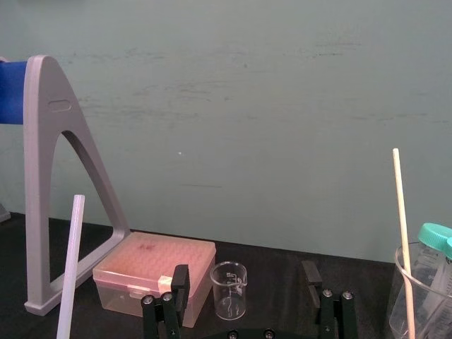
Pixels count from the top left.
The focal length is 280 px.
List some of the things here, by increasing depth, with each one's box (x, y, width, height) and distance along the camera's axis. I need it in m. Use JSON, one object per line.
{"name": "small glass beaker", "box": [385, 242, 67, 97], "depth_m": 0.231}
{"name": "grey plastic stand", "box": [23, 56, 106, 260], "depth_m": 0.297}
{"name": "blue cylinder", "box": [0, 61, 27, 63], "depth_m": 0.300}
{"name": "pink pipette tip box", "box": [93, 232, 123, 95], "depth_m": 0.309}
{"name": "small glass beaker", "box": [210, 261, 37, 60], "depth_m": 0.317}
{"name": "grey plastic stand", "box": [0, 203, 11, 19], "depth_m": 0.517}

